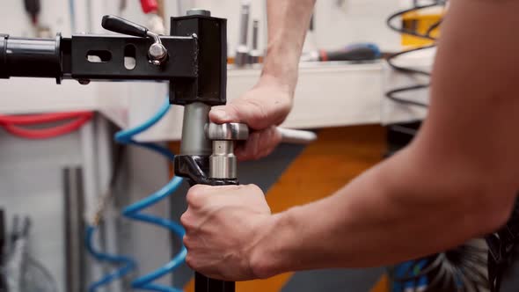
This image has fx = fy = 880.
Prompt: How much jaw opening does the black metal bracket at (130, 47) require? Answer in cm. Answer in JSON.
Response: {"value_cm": 4.3}

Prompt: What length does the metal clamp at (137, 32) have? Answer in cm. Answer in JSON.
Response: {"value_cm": 7.3}

